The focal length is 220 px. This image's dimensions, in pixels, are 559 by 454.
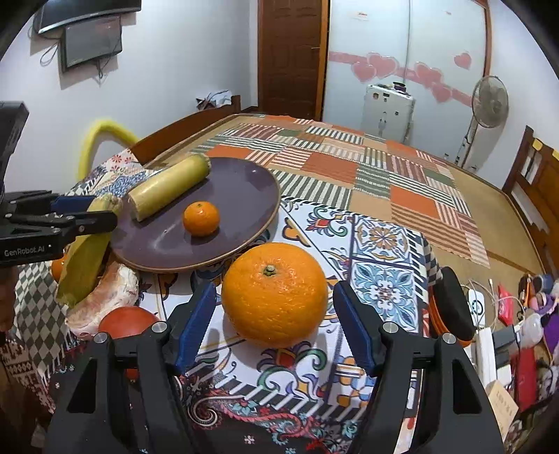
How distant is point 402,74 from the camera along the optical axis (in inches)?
47.60

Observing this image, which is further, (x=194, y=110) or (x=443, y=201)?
(x=194, y=110)

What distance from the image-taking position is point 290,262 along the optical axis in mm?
119

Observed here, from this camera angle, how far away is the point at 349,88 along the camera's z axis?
5.007ft

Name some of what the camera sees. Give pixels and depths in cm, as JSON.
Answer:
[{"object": "red tomato", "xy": [126, 323], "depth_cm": 9.4}, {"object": "purple plate", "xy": [241, 189], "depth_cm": 24.5}, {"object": "small tangerine", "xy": [201, 218], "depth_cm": 17.8}]

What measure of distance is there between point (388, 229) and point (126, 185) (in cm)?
38.6

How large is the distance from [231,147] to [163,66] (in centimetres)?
113.6

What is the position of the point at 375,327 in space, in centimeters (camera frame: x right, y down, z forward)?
(4.2, 3.9, 7.5)

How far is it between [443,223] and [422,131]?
152.0 centimetres

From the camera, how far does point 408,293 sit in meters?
0.157

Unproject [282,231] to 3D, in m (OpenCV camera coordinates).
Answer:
(0.009, -0.001, 0.213)

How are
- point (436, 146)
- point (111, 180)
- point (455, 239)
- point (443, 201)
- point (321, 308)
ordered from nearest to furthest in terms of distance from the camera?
point (321, 308) < point (111, 180) < point (455, 239) < point (443, 201) < point (436, 146)

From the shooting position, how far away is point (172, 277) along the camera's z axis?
6.68 inches

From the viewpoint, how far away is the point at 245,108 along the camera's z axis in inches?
95.97

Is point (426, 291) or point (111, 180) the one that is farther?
point (111, 180)

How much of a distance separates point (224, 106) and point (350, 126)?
1.224m

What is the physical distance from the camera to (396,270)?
0.177m

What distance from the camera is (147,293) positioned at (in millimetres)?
157
